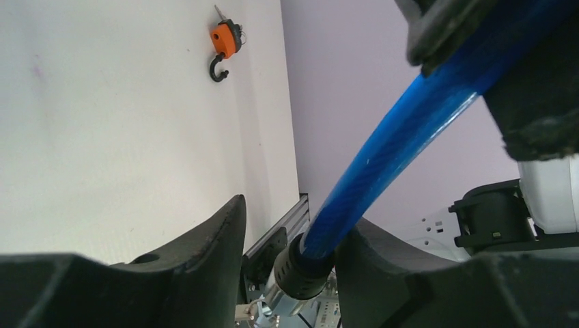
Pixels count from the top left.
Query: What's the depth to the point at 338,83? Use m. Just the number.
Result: 0.749
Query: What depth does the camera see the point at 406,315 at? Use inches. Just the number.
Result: 2.3
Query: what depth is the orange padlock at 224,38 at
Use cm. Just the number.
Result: 41.6
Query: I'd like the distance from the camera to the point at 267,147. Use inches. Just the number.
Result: 23.3
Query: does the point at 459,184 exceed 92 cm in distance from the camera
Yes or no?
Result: No
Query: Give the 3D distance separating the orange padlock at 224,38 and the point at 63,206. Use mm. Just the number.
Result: 299
